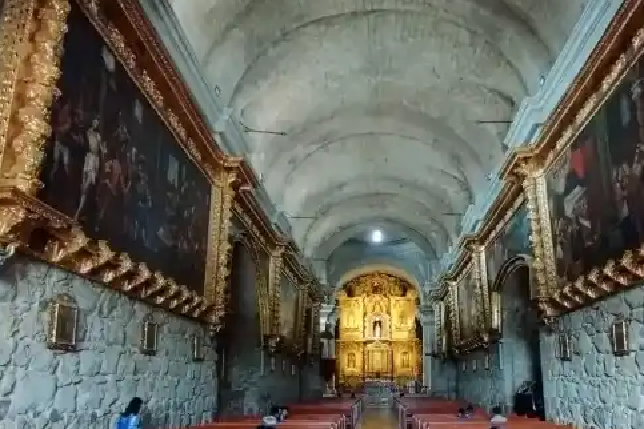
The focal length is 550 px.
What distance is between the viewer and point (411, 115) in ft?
51.0

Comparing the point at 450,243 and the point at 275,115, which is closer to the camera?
the point at 275,115

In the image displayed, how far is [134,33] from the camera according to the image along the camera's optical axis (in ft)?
24.7

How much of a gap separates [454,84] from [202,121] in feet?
20.9

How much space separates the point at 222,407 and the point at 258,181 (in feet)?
18.7

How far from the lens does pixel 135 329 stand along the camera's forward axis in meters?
7.59

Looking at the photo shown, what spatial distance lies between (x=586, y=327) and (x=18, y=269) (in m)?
7.89

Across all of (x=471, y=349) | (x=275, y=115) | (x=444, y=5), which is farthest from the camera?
(x=471, y=349)

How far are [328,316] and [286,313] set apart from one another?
11.8m

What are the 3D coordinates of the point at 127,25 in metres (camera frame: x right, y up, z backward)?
(-2.39, 2.30, -7.35)

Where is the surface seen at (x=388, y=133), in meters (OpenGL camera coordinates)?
(2.08, 2.40, -17.13)

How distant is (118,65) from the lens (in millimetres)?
7312

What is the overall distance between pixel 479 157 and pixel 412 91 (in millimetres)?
2710

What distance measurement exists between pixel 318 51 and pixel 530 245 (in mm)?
6197

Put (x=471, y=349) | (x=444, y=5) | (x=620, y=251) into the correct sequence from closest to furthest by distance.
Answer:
(x=620, y=251) < (x=444, y=5) < (x=471, y=349)

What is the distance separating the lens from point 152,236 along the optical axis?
26.4ft

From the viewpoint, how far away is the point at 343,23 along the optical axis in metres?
11.8

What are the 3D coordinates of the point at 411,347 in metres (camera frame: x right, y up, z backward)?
(5.24, -7.75, -31.07)

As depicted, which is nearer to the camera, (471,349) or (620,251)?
(620,251)

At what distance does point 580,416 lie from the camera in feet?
28.0

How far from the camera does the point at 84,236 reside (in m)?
6.01

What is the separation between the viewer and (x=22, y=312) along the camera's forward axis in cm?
520
